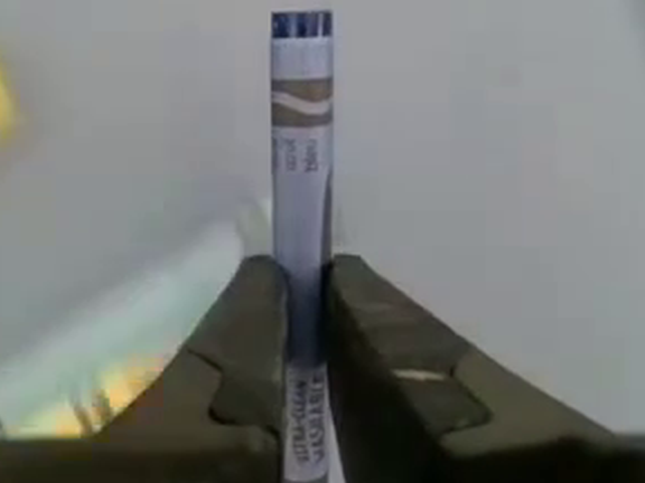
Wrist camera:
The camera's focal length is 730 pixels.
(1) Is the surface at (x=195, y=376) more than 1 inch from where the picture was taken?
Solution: Yes
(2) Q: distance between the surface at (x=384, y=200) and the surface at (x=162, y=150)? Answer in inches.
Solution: 1.8
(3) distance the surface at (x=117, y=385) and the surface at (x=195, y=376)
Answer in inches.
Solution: 3.0
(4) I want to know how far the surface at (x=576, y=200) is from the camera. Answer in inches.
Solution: 6.5
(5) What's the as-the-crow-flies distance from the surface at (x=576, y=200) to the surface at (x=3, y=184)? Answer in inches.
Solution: 4.7
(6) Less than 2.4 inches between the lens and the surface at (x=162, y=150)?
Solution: No
